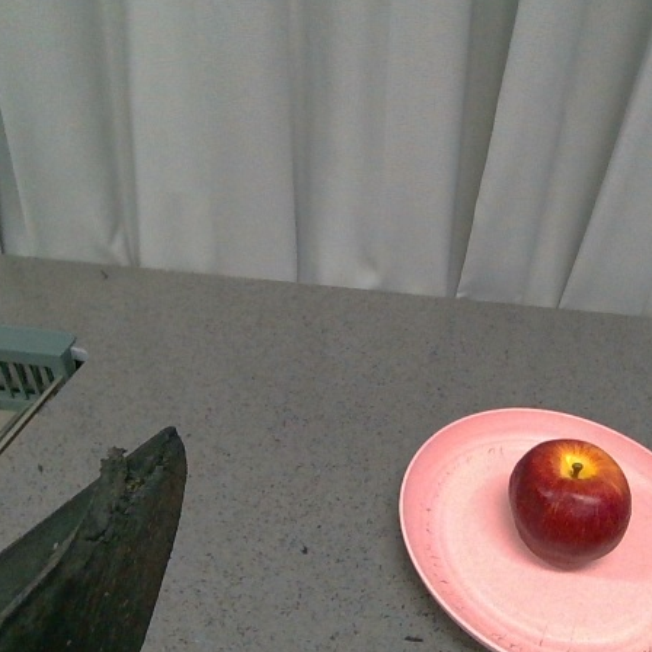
Q1. Is the pixel column number of the plate located at (622, 619) lower than that of the image's centre column?
A1. No

Q2. Which side edge, right or left, would the apple leave the frame through if it took the shortest horizontal path out?
A2. Right

